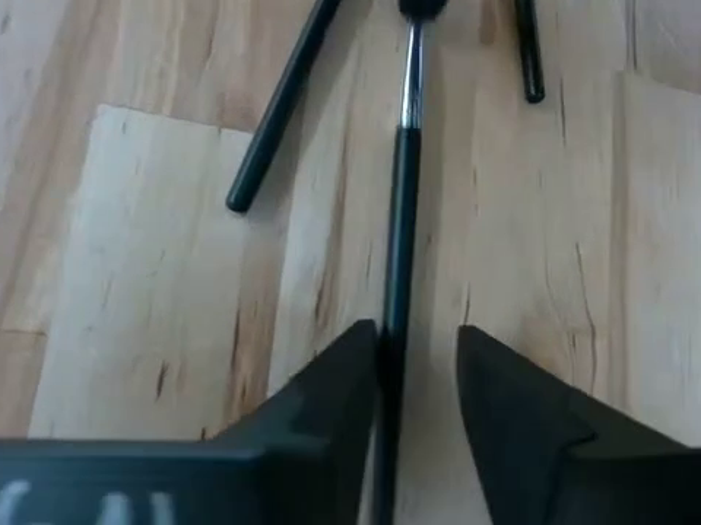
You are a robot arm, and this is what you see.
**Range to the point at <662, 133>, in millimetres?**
115 mm

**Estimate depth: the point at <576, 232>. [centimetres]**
10.7 cm

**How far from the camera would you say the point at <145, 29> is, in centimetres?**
9.4 cm

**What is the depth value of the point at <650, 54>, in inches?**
4.6 in

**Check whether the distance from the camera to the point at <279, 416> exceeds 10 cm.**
no

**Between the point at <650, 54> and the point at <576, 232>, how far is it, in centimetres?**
5.4 cm

